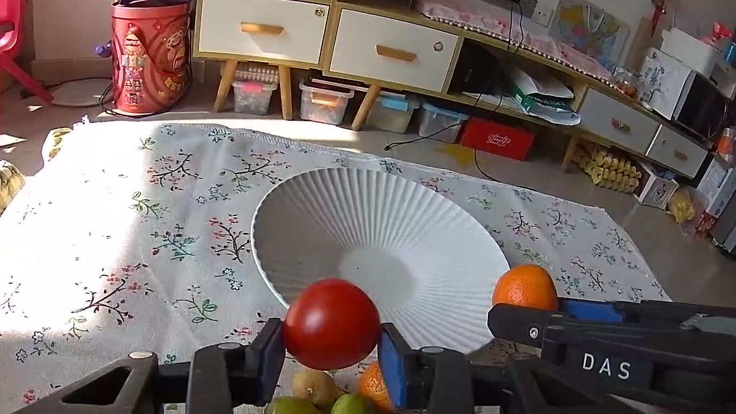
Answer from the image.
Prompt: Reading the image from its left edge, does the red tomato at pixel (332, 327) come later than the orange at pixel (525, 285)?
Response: no

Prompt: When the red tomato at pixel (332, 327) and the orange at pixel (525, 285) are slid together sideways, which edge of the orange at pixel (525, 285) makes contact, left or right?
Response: left

